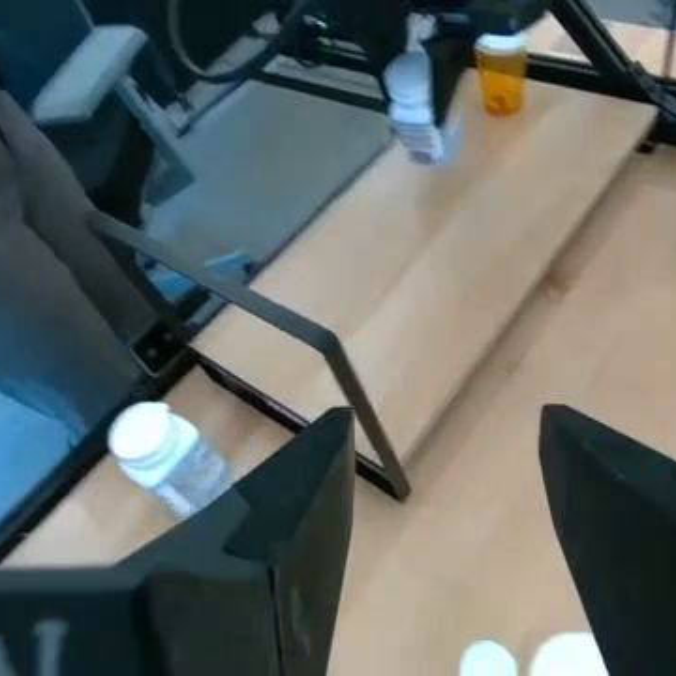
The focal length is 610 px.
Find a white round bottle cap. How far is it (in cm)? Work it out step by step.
Location: (139, 432)
Edges: (109, 446), (171, 415)
Size in the image = √((171 − 109)² + (446 − 415)²) = 69 px
Actual size ≈ 4.2 cm
Depth = focal length × actual size / size in the image = 610 × 4.2 / 69 = 37.1 cm
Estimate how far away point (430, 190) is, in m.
0.528
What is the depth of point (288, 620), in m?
0.063
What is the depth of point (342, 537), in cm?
9.0
